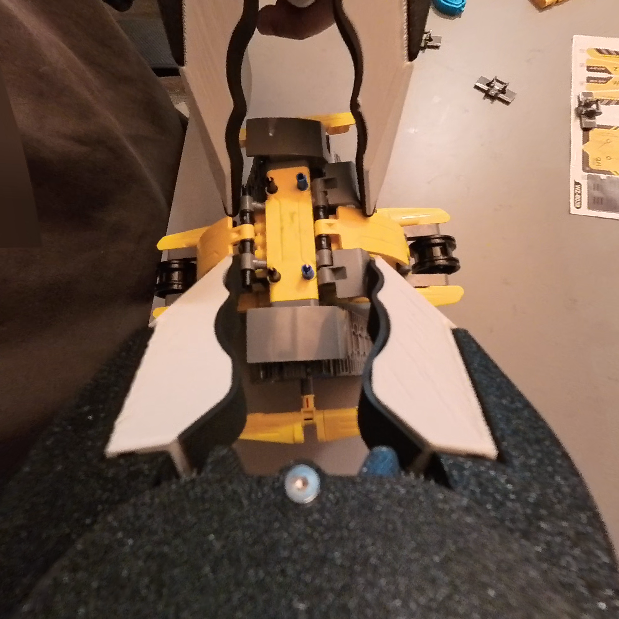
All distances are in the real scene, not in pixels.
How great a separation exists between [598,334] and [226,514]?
30.9cm

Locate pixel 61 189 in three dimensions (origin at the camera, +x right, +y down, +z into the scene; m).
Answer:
(-0.167, -0.082, 0.202)

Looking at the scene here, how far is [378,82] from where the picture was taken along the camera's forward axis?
0.12 meters

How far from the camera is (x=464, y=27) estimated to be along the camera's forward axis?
0.30 m

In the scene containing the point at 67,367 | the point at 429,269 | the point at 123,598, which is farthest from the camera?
the point at 67,367

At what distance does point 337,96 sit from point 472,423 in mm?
334

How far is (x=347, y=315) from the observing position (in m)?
0.15

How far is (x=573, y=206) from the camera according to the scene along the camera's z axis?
0.26 m

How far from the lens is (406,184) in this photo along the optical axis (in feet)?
0.92

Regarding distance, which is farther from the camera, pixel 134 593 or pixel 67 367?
pixel 67 367

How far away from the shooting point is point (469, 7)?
0.30 meters

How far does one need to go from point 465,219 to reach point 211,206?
9.25 inches

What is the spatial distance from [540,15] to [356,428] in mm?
437

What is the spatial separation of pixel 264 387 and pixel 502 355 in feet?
0.63

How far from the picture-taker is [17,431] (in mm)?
201

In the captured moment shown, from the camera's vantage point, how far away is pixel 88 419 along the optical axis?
0.222 feet

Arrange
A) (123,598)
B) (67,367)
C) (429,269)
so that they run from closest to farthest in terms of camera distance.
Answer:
(123,598) → (429,269) → (67,367)

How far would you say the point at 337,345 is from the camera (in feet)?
0.45

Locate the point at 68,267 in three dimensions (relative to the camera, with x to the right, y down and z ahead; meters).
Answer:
(-0.173, -0.031, 0.219)

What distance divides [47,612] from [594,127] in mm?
423

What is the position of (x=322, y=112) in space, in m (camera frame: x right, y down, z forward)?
(0.013, -0.200, 0.297)

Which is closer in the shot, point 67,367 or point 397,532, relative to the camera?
point 397,532
